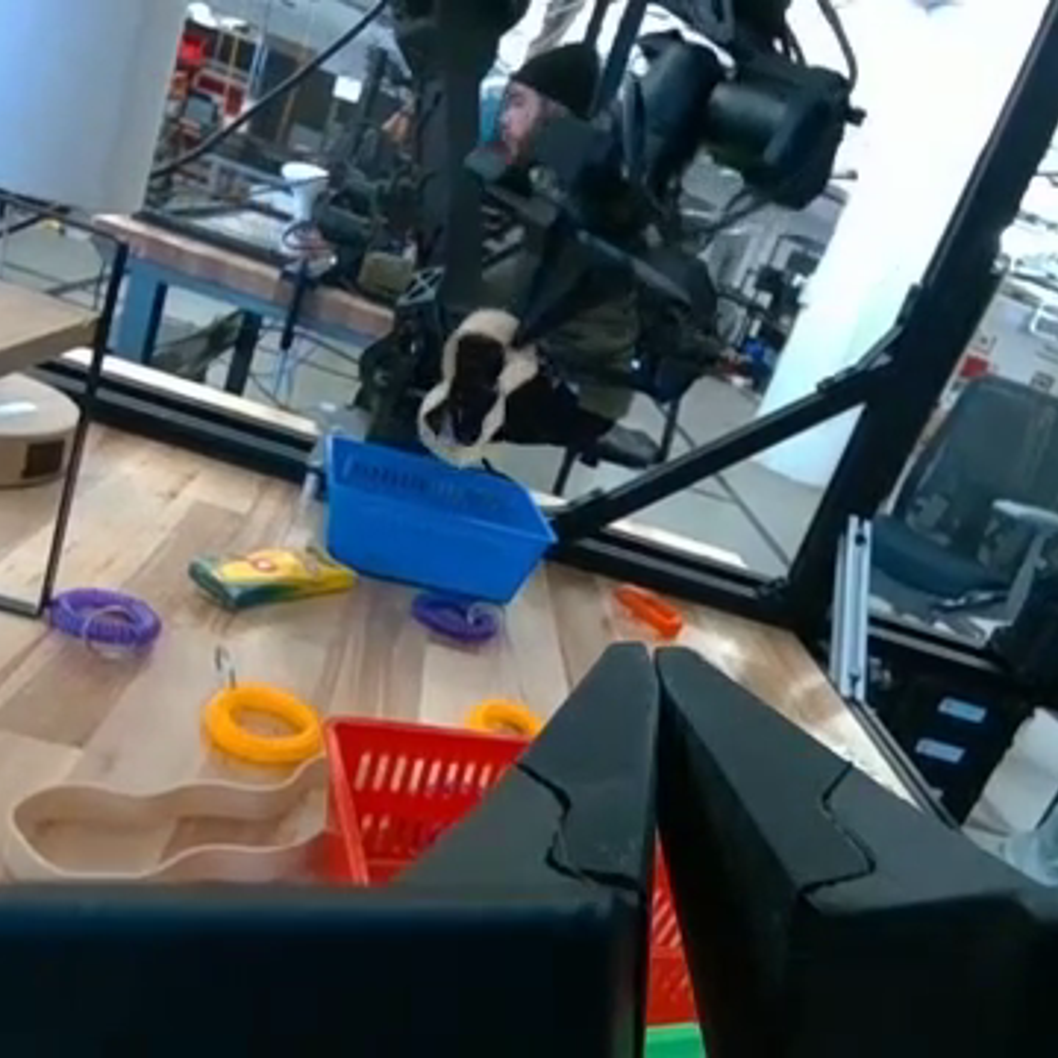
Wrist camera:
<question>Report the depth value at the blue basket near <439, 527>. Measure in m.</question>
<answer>0.609</answer>
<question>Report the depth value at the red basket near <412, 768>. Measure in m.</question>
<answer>0.361</answer>
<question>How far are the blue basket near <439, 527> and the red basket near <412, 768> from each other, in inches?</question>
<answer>10.5</answer>
